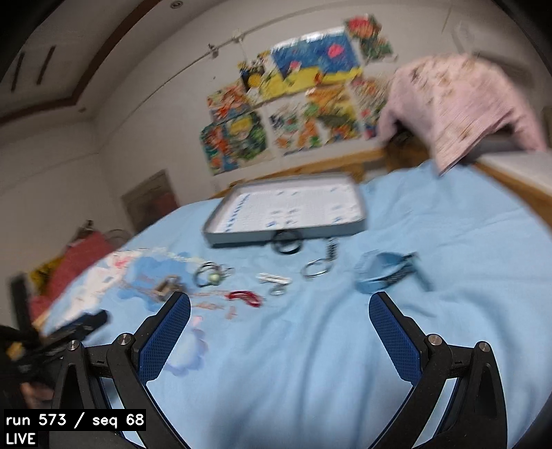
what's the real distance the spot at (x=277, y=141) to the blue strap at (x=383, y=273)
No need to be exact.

122cm

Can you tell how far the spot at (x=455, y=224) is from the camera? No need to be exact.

22cm

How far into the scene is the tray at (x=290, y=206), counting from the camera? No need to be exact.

53cm

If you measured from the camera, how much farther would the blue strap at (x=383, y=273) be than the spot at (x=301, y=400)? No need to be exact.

9cm

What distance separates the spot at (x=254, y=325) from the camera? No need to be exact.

24cm

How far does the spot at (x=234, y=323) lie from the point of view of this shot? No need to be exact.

25cm

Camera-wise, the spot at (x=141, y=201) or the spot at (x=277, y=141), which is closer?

The spot at (x=277, y=141)

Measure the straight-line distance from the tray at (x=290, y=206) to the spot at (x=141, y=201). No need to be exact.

204cm

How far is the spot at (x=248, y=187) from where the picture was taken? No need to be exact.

64cm

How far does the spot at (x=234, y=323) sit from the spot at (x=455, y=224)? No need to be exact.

34cm

